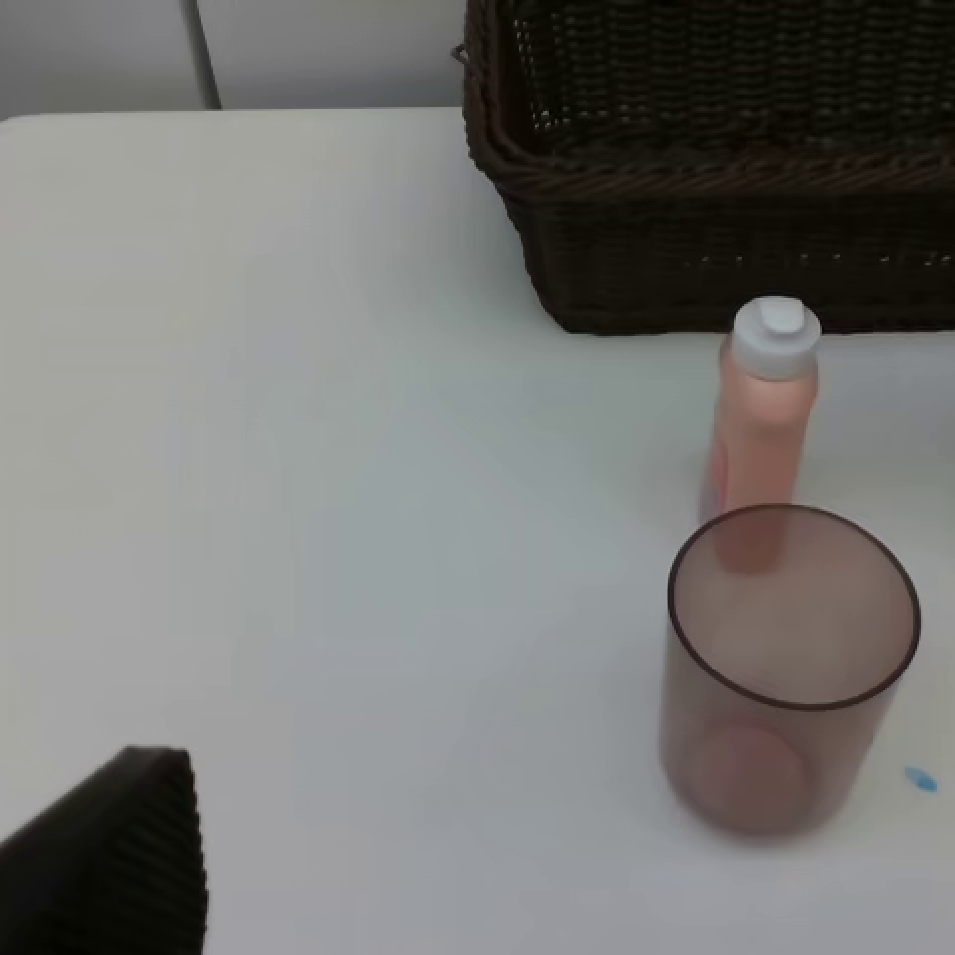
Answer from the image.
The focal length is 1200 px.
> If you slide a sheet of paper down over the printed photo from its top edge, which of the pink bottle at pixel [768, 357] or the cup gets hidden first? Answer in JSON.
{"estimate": "the pink bottle"}
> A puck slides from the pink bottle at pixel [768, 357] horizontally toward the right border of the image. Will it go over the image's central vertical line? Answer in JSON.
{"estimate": "no"}
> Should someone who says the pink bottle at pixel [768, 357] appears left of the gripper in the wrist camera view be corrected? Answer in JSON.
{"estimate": "yes"}
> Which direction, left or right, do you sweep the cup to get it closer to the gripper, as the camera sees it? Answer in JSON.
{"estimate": "left"}
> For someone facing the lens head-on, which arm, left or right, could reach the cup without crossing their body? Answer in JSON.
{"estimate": "left"}
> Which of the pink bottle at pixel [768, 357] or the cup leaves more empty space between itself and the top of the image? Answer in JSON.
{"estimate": "the cup"}
